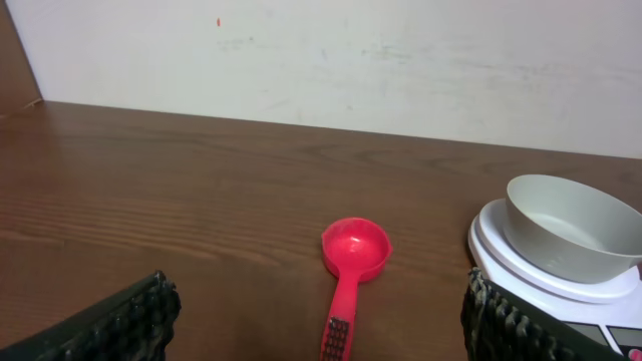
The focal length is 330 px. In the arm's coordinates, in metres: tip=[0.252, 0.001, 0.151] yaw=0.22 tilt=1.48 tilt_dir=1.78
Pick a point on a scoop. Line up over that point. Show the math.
Scoop: at (357, 249)
Going straight down, the gripper lands: below the image
Gap right in the image ~ 0.046 m
Gap up in the image ~ 0.177 m
Image right, in the arm's axes = (cos(yaw), sin(yaw)) = (cos(0.22), sin(0.22)) = (0.976, 0.218)
Image up, in the arm's axes = (-sin(yaw), cos(yaw)) = (-0.218, 0.976)
Move = gap right * image right + gap up * image up = 0.046 * (0.976, 0.218) + 0.177 * (-0.218, 0.976) = (0.006, 0.183) m
New position = tip + move = (0.252, 0.001) + (0.006, 0.183) = (0.258, 0.184) m
Length of the move = sqrt(0.006**2 + 0.183**2) = 0.183 m
Lined up before moving (within 0.02 m)? 0.183 >= 0.02, so no
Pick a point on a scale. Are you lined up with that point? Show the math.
Scale: at (598, 307)
Going straight down, the gripper lands: below the image
Gap right in the image ~ 0.249 m
Gap up in the image ~ 0.116 m
Image right, in the arm's axes = (cos(yaw), sin(yaw)) = (cos(0.22), sin(0.22)) = (0.976, 0.218)
Image up, in the arm's axes = (-sin(yaw), cos(yaw)) = (-0.218, 0.976)
Move = gap right * image right + gap up * image up = 0.249 * (0.976, 0.218) + 0.116 * (-0.218, 0.976) = (0.218, 0.167) m
New position = tip + move = (0.252, 0.001) + (0.218, 0.167) = (0.470, 0.168) m
Length of the move = sqrt(0.218**2 + 0.167**2) = 0.275 m
Lined up (within 0.02 m)? 0.275 >= 0.02, so no
